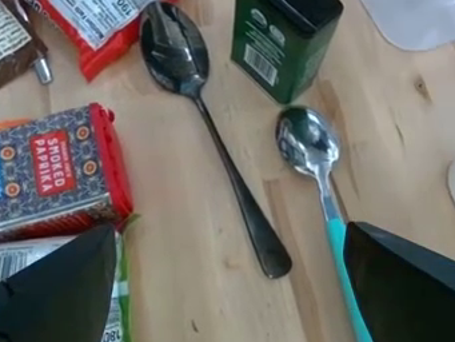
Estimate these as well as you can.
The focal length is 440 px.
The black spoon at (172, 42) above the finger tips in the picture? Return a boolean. True
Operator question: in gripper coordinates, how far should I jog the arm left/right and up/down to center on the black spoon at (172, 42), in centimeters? Left: 2.9 centimeters / up: 3.6 centimeters
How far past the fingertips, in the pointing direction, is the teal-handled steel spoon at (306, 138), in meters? 0.180 meters
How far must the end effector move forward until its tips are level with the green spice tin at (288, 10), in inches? 6.0 inches
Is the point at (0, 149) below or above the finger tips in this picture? Above
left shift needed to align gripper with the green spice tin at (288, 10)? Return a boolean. False
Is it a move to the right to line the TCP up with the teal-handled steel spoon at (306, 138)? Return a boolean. True
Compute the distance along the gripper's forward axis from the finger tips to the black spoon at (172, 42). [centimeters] 21.4 centimeters
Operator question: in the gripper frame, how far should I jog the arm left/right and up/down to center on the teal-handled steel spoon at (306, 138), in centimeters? Right: 5.9 centimeters / down: 2.2 centimeters
